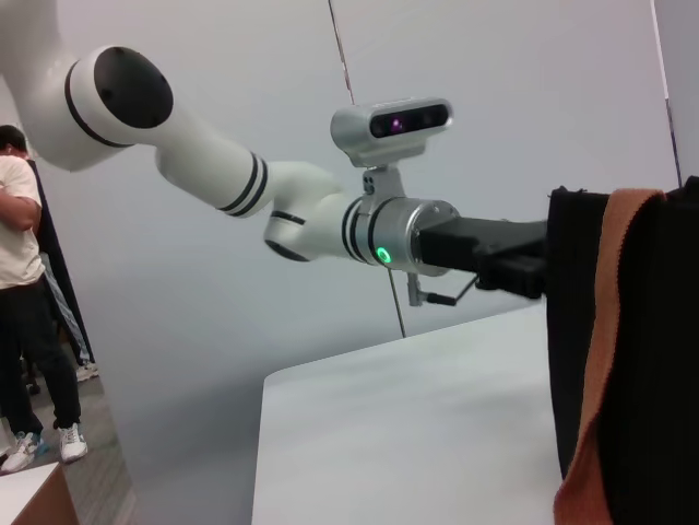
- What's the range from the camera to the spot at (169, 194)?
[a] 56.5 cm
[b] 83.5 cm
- b
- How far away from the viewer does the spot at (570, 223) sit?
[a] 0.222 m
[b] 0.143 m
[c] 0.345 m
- c
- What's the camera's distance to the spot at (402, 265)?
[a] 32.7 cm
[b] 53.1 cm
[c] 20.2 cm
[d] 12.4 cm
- b
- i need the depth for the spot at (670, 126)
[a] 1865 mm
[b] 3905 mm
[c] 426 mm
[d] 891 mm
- d
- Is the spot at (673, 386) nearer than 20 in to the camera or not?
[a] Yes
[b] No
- a
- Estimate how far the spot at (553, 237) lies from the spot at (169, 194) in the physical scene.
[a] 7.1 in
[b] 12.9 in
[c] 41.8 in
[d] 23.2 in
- d
